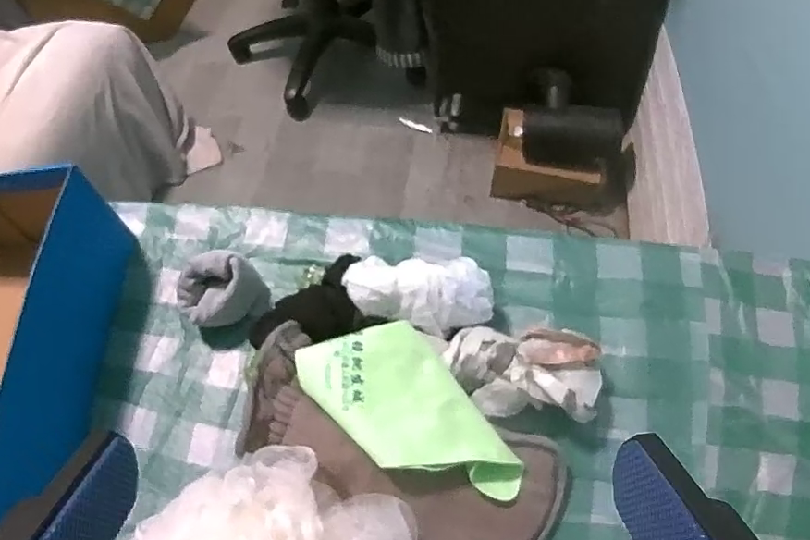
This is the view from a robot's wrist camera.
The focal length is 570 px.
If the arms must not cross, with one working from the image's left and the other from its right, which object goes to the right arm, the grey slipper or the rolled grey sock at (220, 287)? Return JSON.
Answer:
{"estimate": "the grey slipper"}
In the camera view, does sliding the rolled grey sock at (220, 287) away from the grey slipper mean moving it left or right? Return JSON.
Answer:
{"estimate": "left"}
